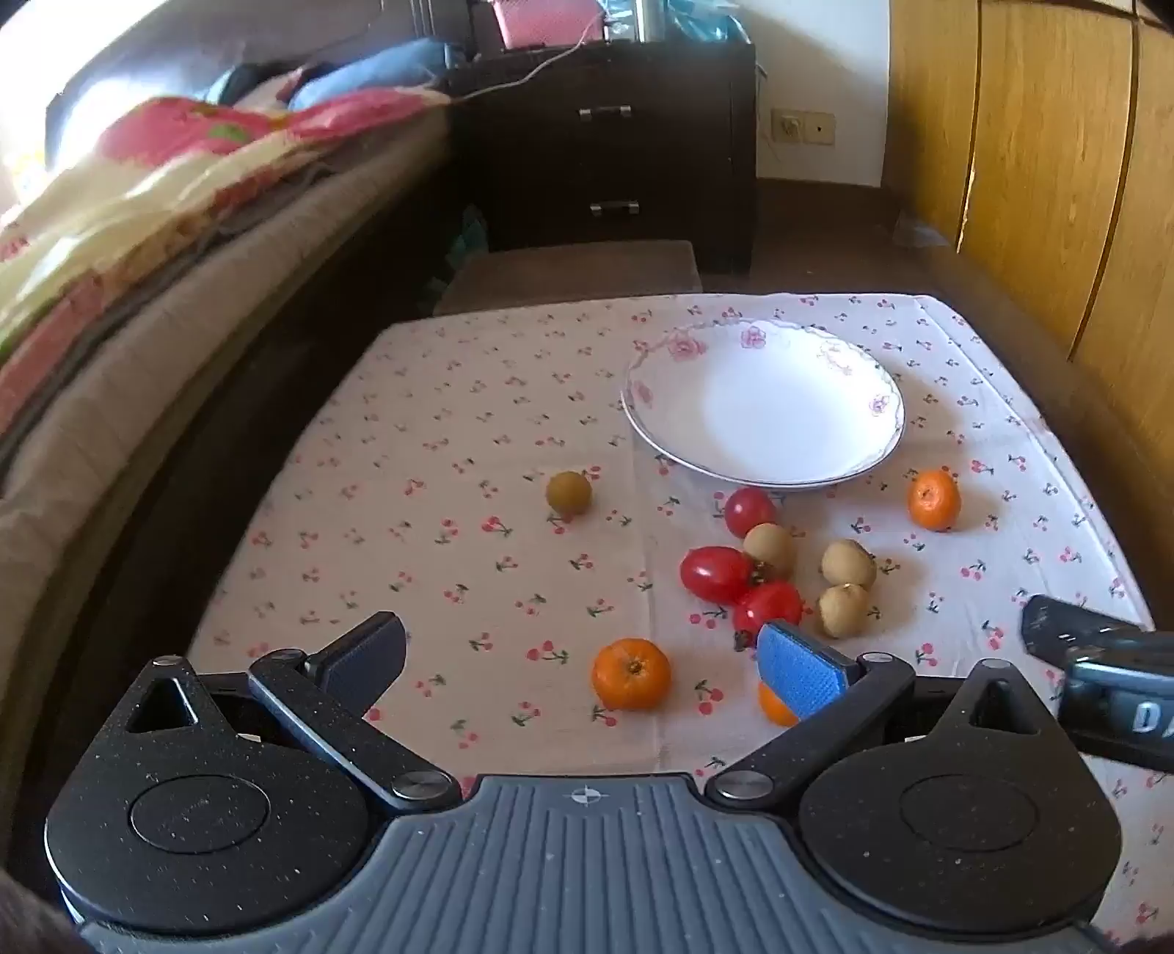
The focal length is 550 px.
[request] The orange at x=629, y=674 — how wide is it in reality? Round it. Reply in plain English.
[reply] roughly 3 cm
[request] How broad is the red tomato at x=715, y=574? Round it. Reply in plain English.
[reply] Somewhere near 4 cm.
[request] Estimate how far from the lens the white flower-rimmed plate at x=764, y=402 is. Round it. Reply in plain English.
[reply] Close to 37 cm.
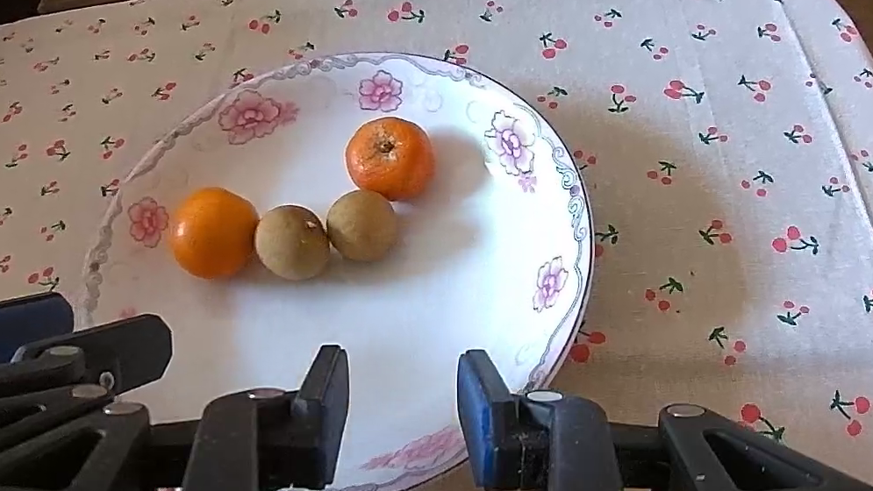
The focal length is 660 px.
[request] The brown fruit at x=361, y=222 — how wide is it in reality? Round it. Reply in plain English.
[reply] roughly 3 cm
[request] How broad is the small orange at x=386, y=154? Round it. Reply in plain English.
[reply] Somewhere near 3 cm.
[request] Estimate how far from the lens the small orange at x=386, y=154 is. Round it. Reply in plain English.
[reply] Close to 25 cm.
